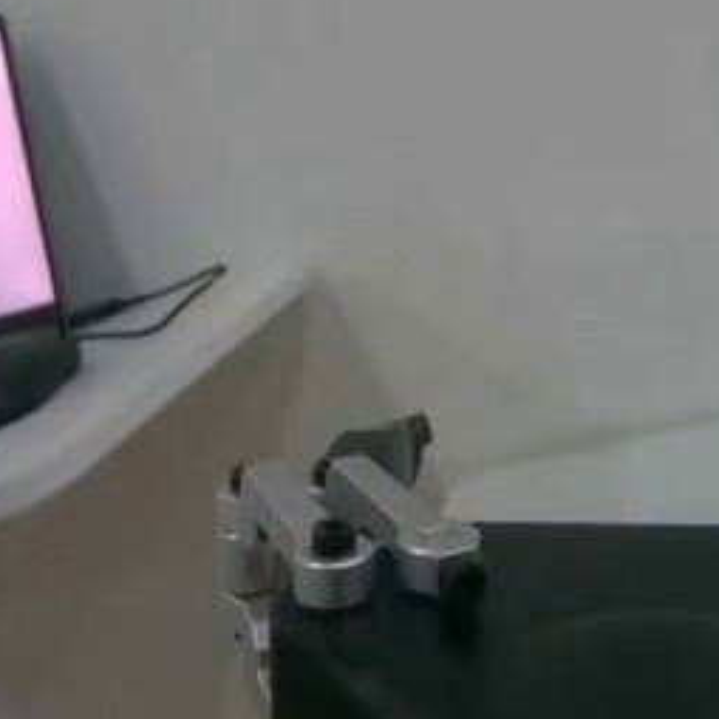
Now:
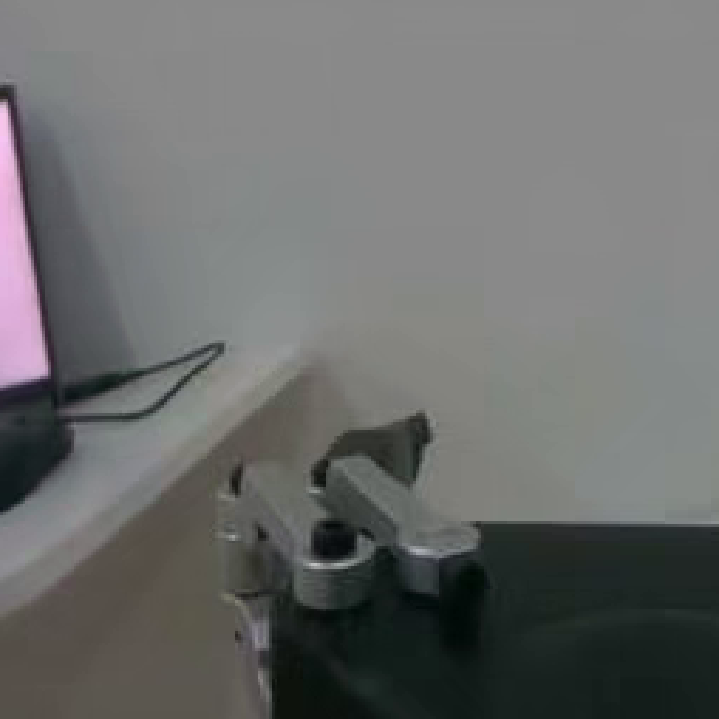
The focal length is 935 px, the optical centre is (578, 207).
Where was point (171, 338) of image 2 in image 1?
[173, 263]
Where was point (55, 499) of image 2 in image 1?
[68, 407]
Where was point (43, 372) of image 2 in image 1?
[49, 298]
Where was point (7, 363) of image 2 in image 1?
[12, 290]
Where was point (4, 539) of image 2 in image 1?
[21, 442]
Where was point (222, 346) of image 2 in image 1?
[223, 268]
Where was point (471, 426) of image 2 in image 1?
[471, 340]
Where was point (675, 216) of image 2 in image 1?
[666, 129]
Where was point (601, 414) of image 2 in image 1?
[598, 326]
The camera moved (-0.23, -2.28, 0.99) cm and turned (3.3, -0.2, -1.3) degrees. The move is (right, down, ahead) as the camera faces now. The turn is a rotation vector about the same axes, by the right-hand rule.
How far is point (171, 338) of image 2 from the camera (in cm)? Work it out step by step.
In image 1: (173, 263)
Lens distortion: small
Without the rotation = (173, 263) rotated by (-3.3, 0.2, 1.3) degrees = (173, 308)
Disparity in y = 308 - 338 = -30 px
Pixels from centre = 308 - 207 = 101 px
Depth = (focal length * move down - pixels from centre * move ahead) / disparity = (935 * (-2.28) - 101 * 0.99) / (-30) = (-2131.8 - 99.99) / (-30) = -2231.79 / (-30) = 74.4 cm
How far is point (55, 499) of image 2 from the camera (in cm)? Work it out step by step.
In image 1: (68, 407)
Lens distortion: small
Without the rotation = (68, 407) rotated by (-3.3, 0.2, 1.3) degrees = (60, 452)
Disparity in y = 452 - 499 = -47 px
Pixels from centre = 452 - 207 = 245 px
Depth = (focal length * move down - pixels from centre * move ahead) / disparity = (935 * (-2.28) - 245 * 0.99) / (-47) = (-2131.8 - 242.55) / (-47) = -2374.35 / (-47) = 50.5 cm
